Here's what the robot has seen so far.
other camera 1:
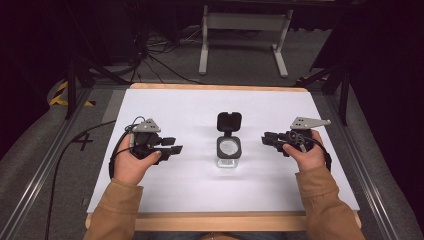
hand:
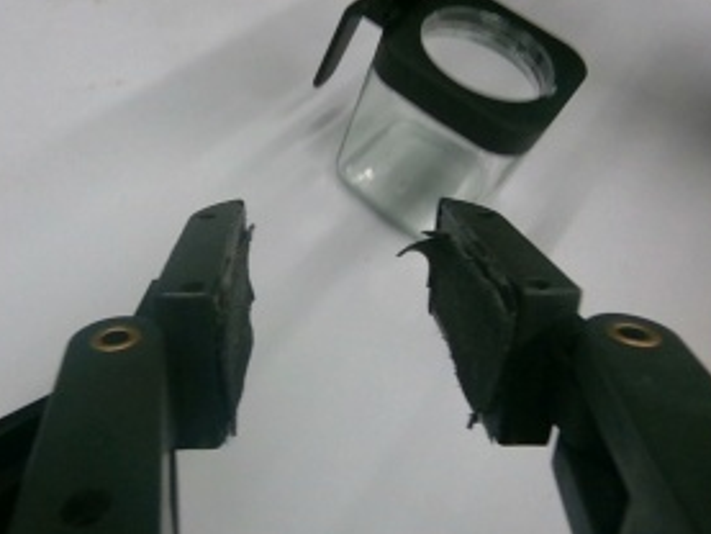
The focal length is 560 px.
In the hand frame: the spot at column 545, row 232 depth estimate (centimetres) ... 30.0
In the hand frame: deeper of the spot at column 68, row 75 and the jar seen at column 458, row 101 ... spot at column 68, row 75
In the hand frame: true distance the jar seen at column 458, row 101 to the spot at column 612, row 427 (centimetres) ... 16.1
